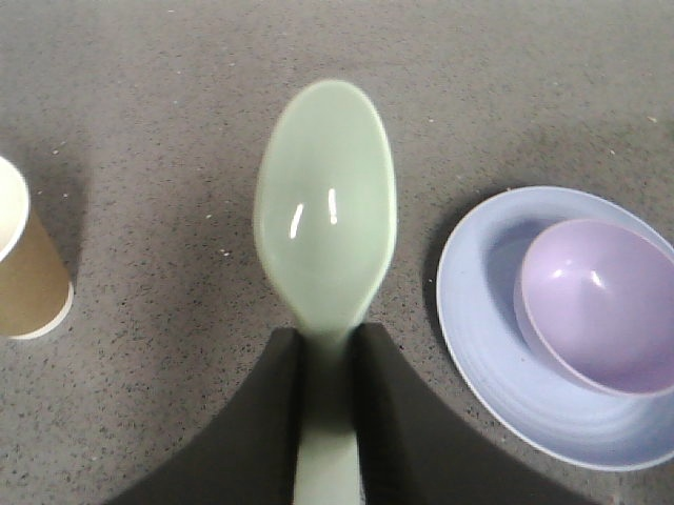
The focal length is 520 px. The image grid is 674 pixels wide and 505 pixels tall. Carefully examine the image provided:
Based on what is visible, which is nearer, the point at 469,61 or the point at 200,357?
the point at 200,357

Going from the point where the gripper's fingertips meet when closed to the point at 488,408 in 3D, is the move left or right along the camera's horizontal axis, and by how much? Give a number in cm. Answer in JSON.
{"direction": "right", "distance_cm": 11.2}

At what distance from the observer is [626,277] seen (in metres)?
0.416

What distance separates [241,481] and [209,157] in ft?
1.368

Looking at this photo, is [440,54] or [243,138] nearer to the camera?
[243,138]

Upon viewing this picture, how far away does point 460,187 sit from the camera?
468 mm

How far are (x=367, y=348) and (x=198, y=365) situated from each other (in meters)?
0.298

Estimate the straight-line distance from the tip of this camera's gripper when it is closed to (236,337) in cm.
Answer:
27.7

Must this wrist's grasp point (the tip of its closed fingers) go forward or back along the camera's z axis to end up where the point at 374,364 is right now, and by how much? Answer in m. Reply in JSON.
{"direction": "back", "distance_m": 0.025}

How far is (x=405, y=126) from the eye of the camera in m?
0.495

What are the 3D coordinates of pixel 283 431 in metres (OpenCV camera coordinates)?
(-0.006, 0.029, 0.076)

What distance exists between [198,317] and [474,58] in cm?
38.6

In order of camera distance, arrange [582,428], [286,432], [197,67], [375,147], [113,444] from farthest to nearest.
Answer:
[197,67], [582,428], [113,444], [375,147], [286,432]

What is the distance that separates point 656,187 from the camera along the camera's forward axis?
49.5cm

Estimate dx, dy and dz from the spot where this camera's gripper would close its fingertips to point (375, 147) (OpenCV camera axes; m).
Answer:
(0.012, -0.051, 0.007)

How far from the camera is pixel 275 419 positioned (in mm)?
79

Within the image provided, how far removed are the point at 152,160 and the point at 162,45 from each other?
0.452 ft

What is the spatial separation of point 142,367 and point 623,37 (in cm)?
60.8

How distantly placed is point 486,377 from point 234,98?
32.8 cm

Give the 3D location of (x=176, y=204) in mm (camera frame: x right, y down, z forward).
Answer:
(-124, -23, 433)

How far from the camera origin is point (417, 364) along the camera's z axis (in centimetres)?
38.9

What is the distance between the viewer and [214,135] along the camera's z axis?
18.49 inches

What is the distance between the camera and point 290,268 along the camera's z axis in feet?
0.395

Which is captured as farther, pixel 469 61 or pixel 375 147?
pixel 469 61

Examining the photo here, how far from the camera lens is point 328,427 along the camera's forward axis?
112 mm

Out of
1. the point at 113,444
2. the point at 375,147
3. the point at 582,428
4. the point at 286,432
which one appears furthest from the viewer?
the point at 582,428

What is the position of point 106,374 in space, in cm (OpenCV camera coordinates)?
(-15.3, 9.9, 36.5)
